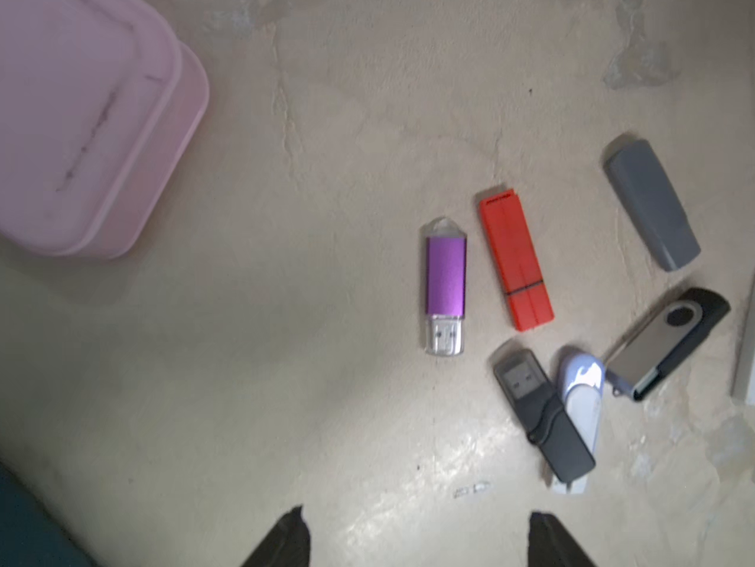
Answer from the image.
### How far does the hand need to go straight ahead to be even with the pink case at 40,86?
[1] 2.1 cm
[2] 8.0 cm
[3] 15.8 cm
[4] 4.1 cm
2

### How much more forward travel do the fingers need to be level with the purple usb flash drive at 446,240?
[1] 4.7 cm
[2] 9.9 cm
2

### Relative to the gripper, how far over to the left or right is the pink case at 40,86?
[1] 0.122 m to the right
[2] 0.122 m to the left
2

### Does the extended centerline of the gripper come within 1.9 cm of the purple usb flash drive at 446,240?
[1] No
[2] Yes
1

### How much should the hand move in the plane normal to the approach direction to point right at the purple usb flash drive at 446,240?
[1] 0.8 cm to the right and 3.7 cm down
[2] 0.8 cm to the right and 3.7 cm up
2

